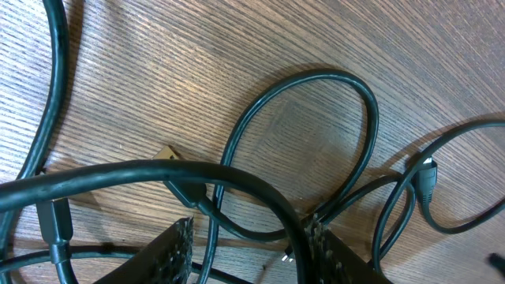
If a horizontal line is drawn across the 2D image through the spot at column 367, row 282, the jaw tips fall above it.
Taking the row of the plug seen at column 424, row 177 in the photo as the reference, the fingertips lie below it.
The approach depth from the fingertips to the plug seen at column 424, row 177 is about 0.091 metres.
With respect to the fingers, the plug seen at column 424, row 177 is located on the right.
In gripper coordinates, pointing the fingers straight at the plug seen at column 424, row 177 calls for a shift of 0.131 metres right and 0.036 metres down.
